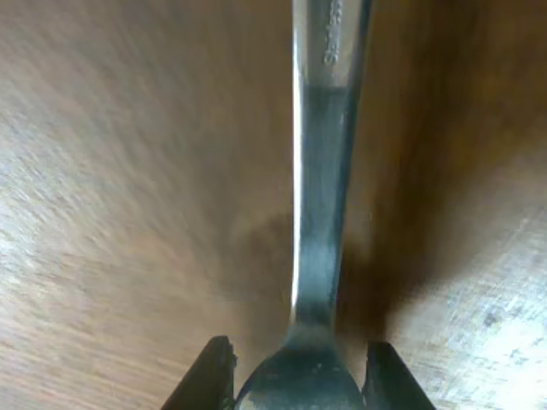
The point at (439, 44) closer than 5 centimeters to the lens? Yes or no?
No
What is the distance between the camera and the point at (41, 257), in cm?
12.5 centimeters
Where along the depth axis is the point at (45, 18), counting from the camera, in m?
0.096 meters
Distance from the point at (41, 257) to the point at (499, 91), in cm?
11.0 centimeters
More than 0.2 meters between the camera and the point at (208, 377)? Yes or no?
No
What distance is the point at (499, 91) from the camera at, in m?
0.075 meters
